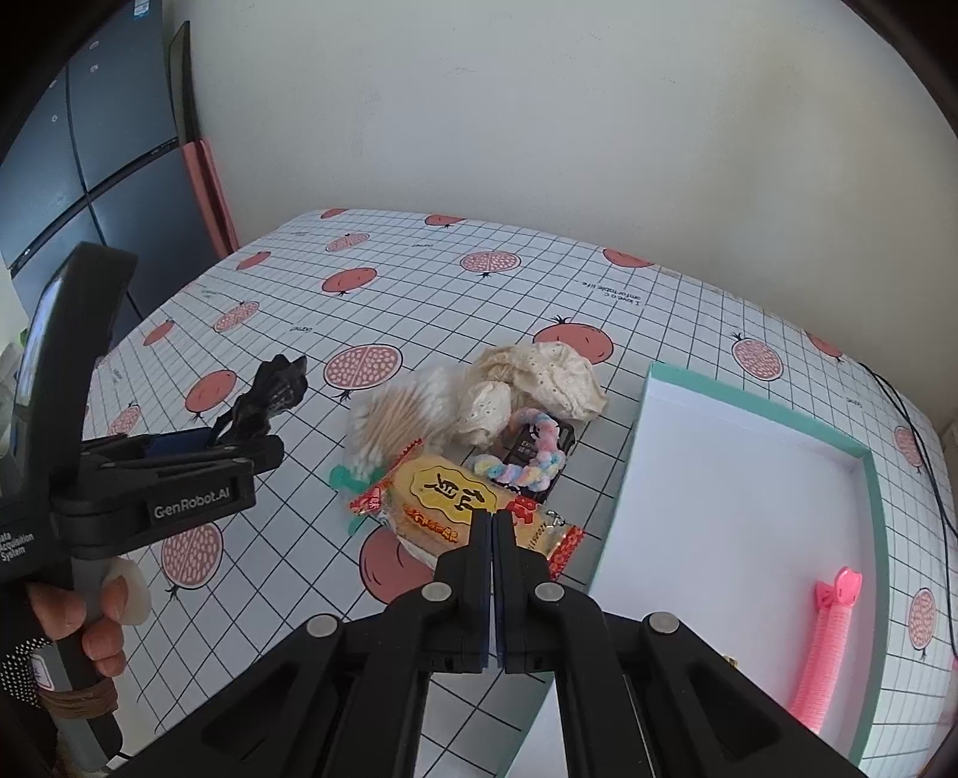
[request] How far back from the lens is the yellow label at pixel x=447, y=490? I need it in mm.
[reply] The yellow label at pixel x=447, y=490 sits about 164 mm away.
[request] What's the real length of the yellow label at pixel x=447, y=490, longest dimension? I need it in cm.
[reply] It measures roughly 3.6 cm.
